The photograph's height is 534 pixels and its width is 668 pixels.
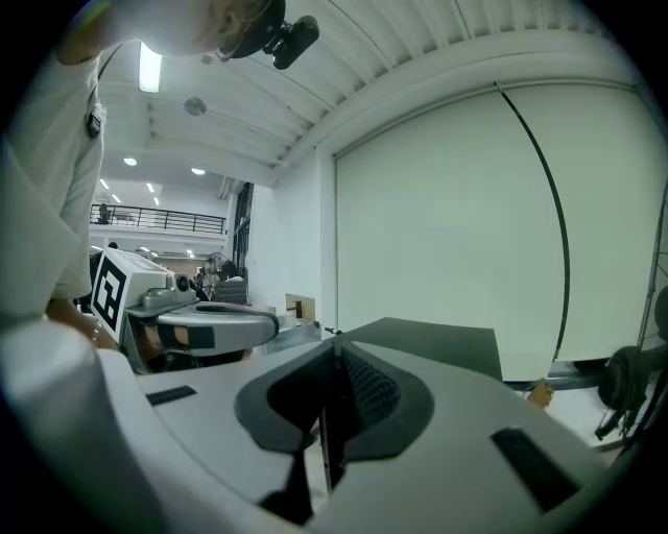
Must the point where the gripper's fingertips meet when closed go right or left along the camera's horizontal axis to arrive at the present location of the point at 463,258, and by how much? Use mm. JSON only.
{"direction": "right", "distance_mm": 796}

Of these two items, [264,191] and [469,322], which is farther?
[264,191]

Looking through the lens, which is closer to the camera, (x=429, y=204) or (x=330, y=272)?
(x=429, y=204)

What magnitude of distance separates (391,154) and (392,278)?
41.16 inches

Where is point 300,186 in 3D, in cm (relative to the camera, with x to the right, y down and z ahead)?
(-42.7, -92.1, 172.8)

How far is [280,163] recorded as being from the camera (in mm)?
1928

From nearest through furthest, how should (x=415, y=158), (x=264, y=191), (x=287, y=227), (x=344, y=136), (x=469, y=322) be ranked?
(x=469, y=322) < (x=415, y=158) < (x=344, y=136) < (x=287, y=227) < (x=264, y=191)

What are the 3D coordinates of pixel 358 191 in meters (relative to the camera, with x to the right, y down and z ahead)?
(0.206, -0.677, 1.383)

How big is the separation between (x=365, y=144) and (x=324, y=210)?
783 millimetres

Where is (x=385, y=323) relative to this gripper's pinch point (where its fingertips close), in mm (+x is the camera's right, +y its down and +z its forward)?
(183, 160, 422)

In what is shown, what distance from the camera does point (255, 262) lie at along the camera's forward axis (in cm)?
264.4

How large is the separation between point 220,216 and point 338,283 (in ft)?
23.696

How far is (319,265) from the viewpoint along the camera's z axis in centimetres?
145.0

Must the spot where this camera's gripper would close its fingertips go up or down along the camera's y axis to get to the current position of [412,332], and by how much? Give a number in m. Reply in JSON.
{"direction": "down", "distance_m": 0.149}

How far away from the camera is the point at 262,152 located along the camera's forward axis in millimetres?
1779

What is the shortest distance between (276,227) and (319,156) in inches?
43.83

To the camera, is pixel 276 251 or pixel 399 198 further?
pixel 276 251

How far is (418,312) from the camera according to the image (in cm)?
102.3

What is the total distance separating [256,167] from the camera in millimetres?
1972

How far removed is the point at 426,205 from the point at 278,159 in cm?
205.2

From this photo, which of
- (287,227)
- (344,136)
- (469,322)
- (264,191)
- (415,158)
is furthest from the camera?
(264,191)

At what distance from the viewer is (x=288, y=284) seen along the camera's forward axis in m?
1.837

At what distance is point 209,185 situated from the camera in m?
5.295

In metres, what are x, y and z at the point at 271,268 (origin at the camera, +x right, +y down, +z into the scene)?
(-0.922, 0.064, 2.166)

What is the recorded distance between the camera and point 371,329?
0.476 meters

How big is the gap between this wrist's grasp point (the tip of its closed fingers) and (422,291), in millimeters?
1096

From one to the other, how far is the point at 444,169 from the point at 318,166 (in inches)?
46.09
